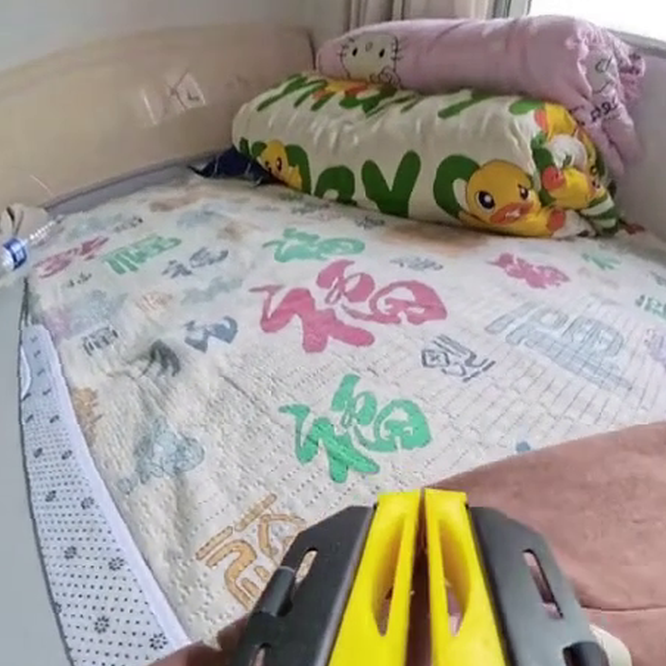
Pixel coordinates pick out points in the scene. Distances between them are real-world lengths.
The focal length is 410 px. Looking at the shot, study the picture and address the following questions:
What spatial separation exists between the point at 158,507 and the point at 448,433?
0.252m

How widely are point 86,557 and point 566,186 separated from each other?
3.511 ft

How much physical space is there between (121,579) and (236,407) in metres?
0.188

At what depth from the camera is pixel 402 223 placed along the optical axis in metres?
0.926

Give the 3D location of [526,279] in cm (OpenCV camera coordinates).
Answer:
(31.6, -10.6, 66.3)

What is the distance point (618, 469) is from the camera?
0.275m

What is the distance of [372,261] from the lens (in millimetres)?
706

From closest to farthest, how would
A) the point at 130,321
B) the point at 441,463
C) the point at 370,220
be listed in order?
the point at 441,463
the point at 130,321
the point at 370,220

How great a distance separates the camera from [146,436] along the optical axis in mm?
368

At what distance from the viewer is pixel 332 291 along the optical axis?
60.1 cm

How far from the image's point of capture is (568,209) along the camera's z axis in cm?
94.3

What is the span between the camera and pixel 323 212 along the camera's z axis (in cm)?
101.1

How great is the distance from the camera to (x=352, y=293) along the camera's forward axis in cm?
59.5

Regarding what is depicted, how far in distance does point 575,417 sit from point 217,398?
0.356 meters

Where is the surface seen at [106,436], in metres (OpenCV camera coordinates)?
(-0.226, 0.084, 0.377)

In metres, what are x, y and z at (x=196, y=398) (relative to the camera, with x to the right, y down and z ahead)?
(-0.137, 0.058, 0.409)

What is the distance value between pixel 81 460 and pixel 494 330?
481 mm

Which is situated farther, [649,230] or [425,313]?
[649,230]

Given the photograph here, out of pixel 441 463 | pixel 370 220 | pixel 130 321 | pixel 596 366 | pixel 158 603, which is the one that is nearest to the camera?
pixel 158 603

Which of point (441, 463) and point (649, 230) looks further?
point (649, 230)

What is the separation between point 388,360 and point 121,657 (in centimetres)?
36.6

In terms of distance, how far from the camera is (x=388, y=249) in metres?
0.764

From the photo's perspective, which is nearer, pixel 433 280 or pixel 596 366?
pixel 596 366
